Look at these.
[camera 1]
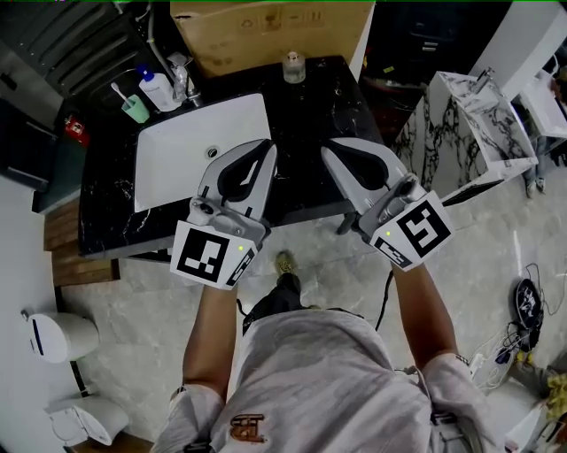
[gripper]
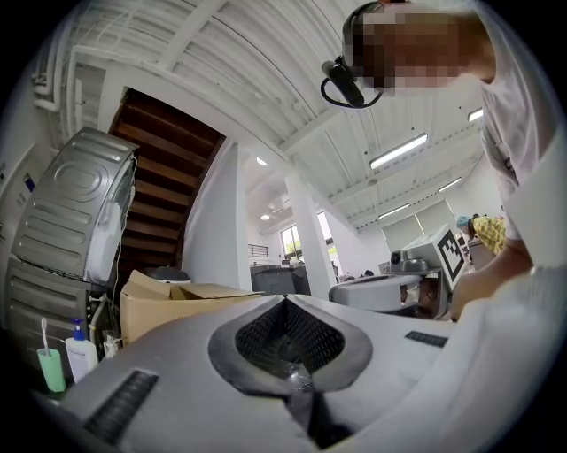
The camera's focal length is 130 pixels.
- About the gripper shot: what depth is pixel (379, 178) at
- About 2.64 m.
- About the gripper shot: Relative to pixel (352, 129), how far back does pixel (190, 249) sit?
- About 0.30 m.
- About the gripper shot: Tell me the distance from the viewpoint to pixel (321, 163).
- 2.29 m.
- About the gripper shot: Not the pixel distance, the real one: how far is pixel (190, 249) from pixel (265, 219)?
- About 2.31 m, straight-line.
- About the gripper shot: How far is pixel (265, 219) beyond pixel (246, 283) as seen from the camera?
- 3.03 m farther.
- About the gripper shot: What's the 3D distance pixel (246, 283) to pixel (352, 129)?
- About 2.19 m, straight-line.
